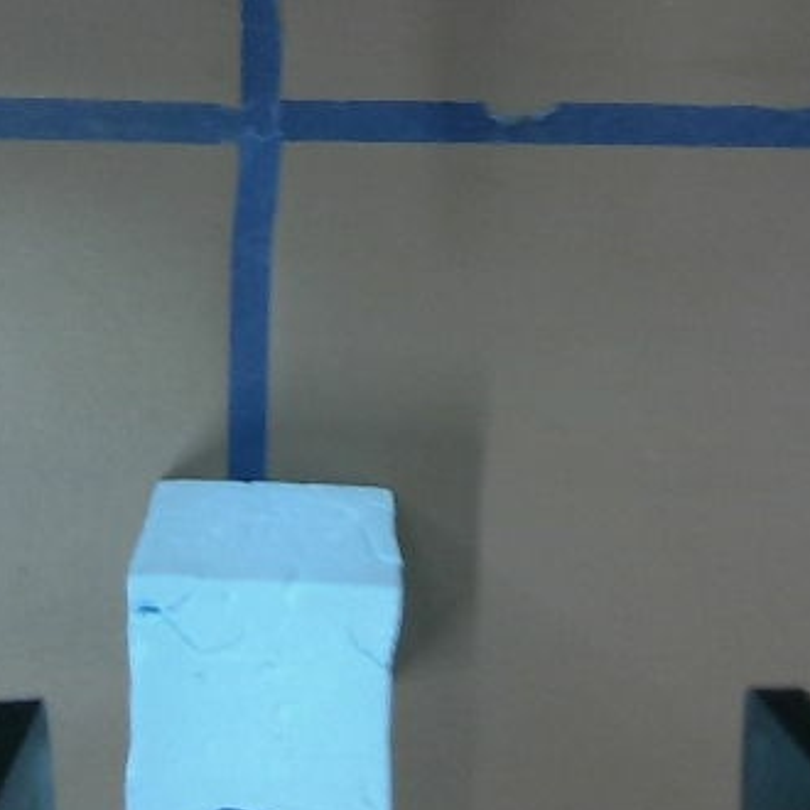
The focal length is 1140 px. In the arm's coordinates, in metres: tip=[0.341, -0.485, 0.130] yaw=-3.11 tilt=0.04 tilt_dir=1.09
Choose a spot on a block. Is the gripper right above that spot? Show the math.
Block: pixel (263, 587)
Spot straight below the gripper: (362, 458)
Offset right in the image: about -0.022 m
Offset up in the image: about -0.012 m
Image right, in the arm's axes = (cos(yaw), sin(yaw)) = (cos(-3.11), sin(-3.11)) = (-1.000, -0.032)
Image up, in the arm's axes = (-sin(yaw), cos(yaw)) = (0.032, -1.000)
Move = offset right * image right + offset up * image up = -0.022 * (-1.000, -0.032) + (-0.012) * (0.032, -1.000) = (0.022, 0.013) m
Goal = tip + move = (0.341, -0.485) + (0.022, 0.013) = (0.363, -0.472) m
Distance to move = sqrt(0.022^2 + 0.013^2) = 0.026 m
Lined up (within 0.02 m)? 0.026 >= 0.02, so no
